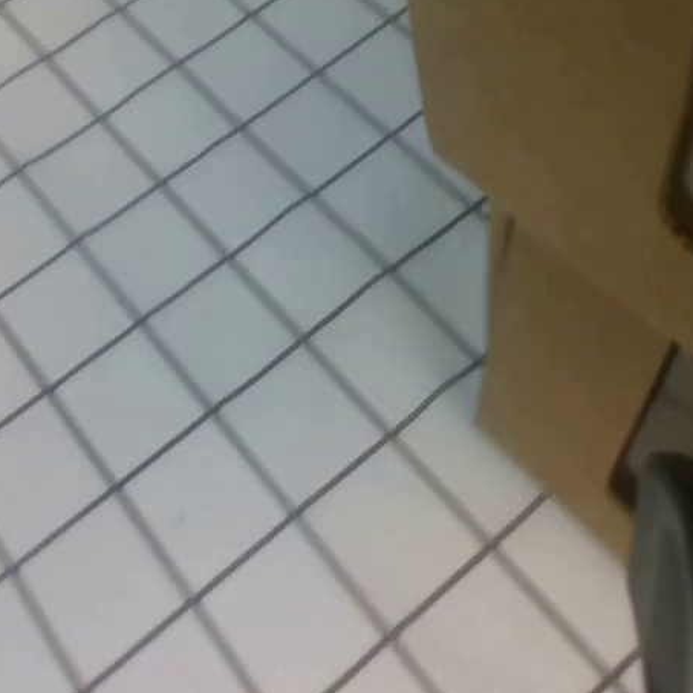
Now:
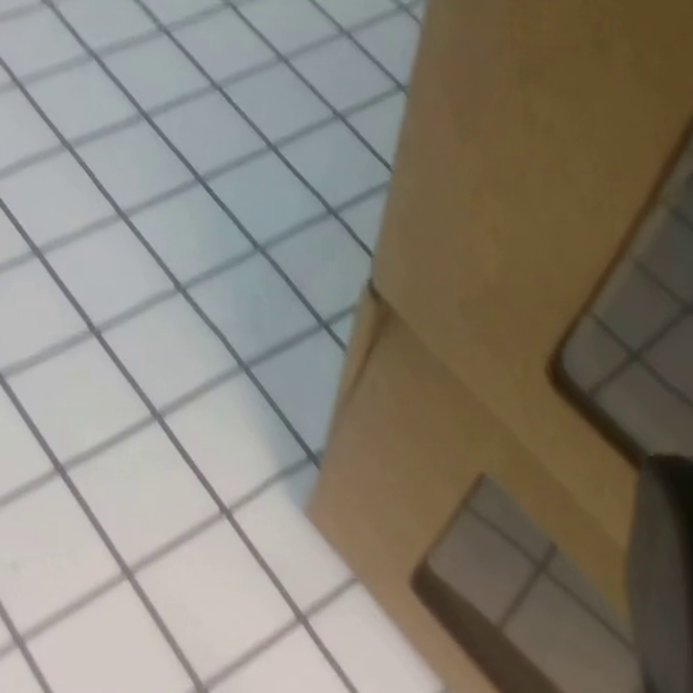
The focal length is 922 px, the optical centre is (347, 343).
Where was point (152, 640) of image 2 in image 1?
[328, 581]
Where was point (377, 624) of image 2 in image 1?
[579, 543]
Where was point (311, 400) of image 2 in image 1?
[470, 296]
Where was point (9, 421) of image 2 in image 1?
[154, 366]
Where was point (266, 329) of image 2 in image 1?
[410, 224]
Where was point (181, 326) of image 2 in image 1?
[316, 237]
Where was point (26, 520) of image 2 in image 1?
[184, 467]
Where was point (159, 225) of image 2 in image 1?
[278, 130]
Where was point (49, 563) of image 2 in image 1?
[212, 510]
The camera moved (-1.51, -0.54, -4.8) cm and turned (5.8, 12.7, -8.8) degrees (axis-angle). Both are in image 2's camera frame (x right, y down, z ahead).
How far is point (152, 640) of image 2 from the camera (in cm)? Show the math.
Same point in image 1: (328, 581)
Lens distortion: small
Without the rotation = (328, 581) rotated by (-5.8, -12.7, 8.8) degrees = (69, 671)
Parallax in x = 69 - 152 = -83 px
Pixels from centre = 69 - 347 = -278 px
Depth = (focal length · move right - pixels from centre · move ahead) / parallax = (922 · (-1.51) - (-278) · (-4.8)) / (-83) = (-1392.22 - 1334.4) / (-83) = -2726.62 / (-83) = 32.9 cm
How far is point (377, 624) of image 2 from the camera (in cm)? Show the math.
Same point in image 1: (579, 543)
Lens distortion: small
Without the rotation = (579, 543) rotated by (-5.8, -12.7, 8.8) degrees = (334, 654)
Parallax in x = 334 - 377 = -43 px
Pixels from centre = 334 - 347 = -13 px
Depth = (focal length · move right - pixels from centre · move ahead) / parallax = (922 · (-1.51) - (-13) · (-4.8)) / (-43) = (-1392.22 - 62.4) / (-43) = -1454.62 / (-43) = 33.8 cm
